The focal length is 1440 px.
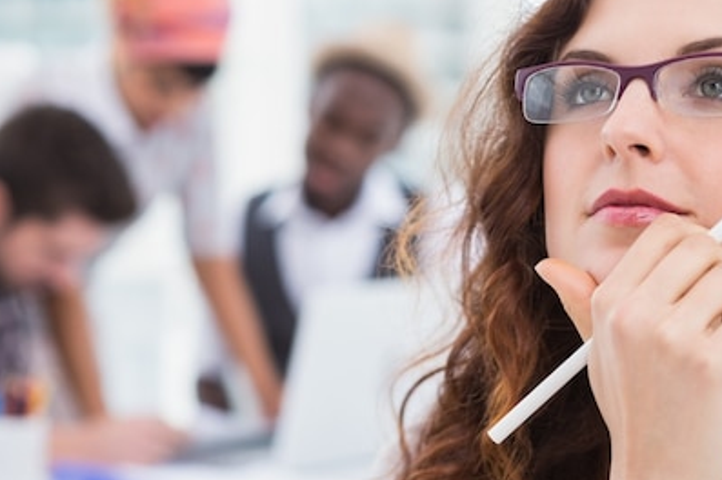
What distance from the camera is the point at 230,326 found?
3.60 metres

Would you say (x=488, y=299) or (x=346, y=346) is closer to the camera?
(x=488, y=299)

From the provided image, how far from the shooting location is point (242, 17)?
478cm

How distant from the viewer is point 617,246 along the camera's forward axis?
1.27 m

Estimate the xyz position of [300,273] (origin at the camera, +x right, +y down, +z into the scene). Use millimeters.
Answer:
(-155, 87, 3735)

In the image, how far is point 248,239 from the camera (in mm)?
3779

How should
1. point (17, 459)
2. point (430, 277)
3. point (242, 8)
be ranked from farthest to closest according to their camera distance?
point (242, 8) → point (17, 459) → point (430, 277)

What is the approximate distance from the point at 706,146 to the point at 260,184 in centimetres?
360

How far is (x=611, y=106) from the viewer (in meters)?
1.32

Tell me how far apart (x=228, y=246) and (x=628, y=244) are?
2452 millimetres

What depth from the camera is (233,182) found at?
4807 mm

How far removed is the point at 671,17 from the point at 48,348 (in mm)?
2117

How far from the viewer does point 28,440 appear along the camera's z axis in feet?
7.50

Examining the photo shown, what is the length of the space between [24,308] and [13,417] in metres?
0.71

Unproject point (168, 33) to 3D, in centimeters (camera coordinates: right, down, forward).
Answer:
(-45, -48, 333)

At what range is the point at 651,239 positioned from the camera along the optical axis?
1185 millimetres

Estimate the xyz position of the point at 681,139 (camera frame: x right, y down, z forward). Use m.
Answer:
(0.28, -0.09, 1.27)

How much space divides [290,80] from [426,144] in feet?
3.29

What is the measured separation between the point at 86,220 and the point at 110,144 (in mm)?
152

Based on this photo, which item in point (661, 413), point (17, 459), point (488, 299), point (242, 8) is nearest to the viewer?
point (661, 413)

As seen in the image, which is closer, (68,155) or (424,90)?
(68,155)

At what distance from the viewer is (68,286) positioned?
9.64 ft

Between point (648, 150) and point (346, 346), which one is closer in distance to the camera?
point (648, 150)
